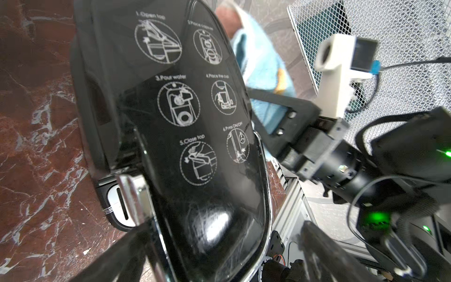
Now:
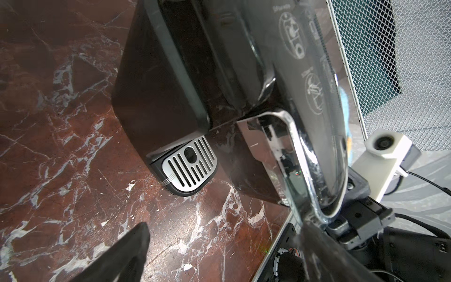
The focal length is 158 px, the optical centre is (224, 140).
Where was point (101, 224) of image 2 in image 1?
[83, 253]
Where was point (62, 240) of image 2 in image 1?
[45, 273]
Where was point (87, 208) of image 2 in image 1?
[69, 239]
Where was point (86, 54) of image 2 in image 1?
[64, 91]
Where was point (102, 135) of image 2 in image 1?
[82, 168]
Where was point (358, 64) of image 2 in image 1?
hidden
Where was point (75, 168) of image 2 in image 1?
[55, 202]
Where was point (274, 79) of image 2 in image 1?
moved
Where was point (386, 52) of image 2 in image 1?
hidden
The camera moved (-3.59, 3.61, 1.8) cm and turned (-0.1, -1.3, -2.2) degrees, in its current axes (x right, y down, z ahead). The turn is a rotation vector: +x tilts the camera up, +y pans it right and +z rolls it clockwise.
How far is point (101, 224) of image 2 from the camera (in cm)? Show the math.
In image 1: (83, 253)
Lens distortion: small, but non-square pixels can throw off triangulation
Depth ≈ 20.8 cm
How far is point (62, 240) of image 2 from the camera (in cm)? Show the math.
In image 1: (45, 273)
Lens distortion: small, but non-square pixels can throw off triangulation
Depth ≈ 18.4 cm
